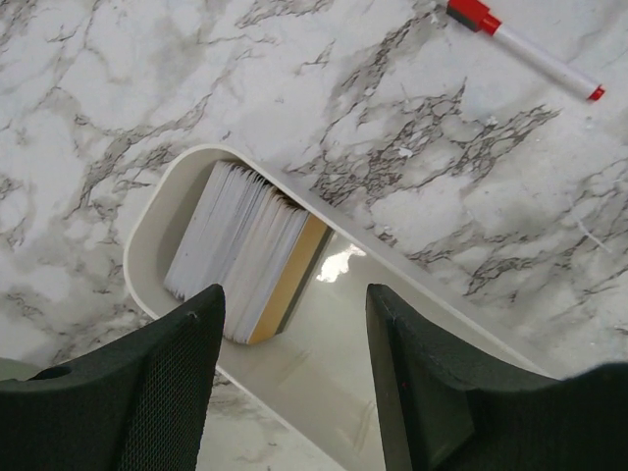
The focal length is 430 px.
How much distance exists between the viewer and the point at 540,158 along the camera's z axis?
0.255 metres

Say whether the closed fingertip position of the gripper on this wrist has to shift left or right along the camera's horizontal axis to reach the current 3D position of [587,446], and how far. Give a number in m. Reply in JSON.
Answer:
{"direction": "right", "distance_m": 0.031}

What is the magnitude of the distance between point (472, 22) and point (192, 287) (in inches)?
9.07

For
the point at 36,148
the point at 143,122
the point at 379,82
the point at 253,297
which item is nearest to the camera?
the point at 253,297

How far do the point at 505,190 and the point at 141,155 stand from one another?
26.0 centimetres

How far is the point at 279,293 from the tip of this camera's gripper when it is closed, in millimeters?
101

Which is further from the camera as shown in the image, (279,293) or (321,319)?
(321,319)

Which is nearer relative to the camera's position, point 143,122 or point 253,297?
point 253,297

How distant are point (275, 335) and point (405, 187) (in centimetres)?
12.9

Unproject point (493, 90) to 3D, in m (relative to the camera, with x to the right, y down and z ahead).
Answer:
(0.110, -0.089, 0.262)

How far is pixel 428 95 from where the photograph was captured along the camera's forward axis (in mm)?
272

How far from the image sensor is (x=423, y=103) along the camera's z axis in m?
0.273

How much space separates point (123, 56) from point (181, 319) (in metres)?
0.297

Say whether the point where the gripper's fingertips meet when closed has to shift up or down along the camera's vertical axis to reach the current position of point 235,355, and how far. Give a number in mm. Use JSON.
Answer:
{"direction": "down", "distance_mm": 47}

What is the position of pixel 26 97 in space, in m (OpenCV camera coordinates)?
(-0.240, -0.115, 0.354)

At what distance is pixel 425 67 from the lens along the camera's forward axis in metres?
0.272

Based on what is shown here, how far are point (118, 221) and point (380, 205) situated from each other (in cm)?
20.3

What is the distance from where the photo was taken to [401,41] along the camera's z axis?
276 millimetres

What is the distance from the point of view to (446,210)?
0.269 meters

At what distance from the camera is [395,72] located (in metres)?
0.277

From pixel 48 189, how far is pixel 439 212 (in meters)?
0.309

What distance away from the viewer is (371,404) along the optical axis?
0.910ft

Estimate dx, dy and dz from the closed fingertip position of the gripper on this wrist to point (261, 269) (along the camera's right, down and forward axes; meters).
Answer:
(-0.023, -0.001, 0.090)

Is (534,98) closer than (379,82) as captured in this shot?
Yes

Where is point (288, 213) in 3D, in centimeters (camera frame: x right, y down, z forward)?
(-1.4, -1.2, 23.6)

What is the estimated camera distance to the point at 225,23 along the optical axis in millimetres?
308

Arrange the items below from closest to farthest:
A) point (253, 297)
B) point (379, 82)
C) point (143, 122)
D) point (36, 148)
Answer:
point (253, 297)
point (379, 82)
point (143, 122)
point (36, 148)
